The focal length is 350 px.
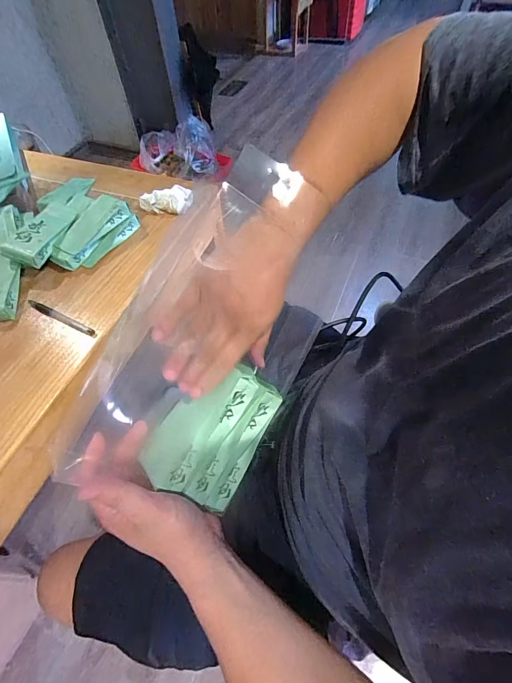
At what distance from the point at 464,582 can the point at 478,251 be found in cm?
21.1

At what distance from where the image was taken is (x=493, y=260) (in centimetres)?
23.3

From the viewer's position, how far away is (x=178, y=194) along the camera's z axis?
0.656 meters

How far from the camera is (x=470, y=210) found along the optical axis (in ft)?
1.105

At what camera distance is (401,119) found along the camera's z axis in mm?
333

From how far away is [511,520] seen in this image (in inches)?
6.30

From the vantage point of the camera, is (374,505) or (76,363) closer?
(374,505)

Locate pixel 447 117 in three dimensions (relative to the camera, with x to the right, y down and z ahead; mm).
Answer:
(166, -194, 306)

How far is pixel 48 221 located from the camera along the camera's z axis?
0.594 m

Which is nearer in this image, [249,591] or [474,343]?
[474,343]

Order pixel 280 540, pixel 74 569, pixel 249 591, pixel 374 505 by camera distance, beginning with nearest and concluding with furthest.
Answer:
pixel 374 505, pixel 249 591, pixel 280 540, pixel 74 569

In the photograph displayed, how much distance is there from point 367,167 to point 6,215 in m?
0.612

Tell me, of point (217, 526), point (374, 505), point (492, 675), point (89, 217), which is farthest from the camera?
point (89, 217)

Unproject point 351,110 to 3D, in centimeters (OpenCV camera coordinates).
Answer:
(8.8, -21.2, 32.4)

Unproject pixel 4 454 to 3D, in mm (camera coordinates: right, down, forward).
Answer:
(-299, 134, 419)

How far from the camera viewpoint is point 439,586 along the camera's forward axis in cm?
18.8

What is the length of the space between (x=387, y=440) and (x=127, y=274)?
1.580 feet

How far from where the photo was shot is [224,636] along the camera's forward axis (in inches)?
10.80

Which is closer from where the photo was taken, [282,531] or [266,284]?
[266,284]

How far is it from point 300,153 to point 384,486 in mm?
294

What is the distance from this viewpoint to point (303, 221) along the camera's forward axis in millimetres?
325

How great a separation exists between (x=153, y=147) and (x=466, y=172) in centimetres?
206.3

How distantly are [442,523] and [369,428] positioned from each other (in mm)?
116
